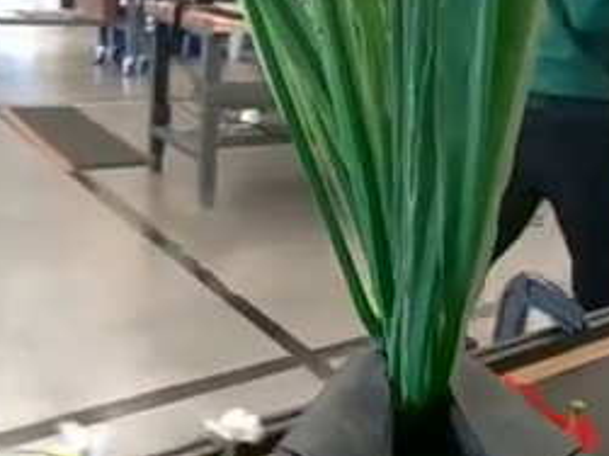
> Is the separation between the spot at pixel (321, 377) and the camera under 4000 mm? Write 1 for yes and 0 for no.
1
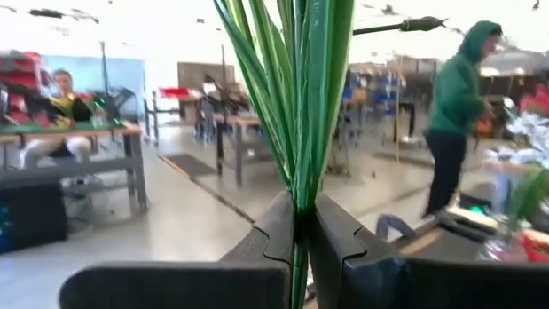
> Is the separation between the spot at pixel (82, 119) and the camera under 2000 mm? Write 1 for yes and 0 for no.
0
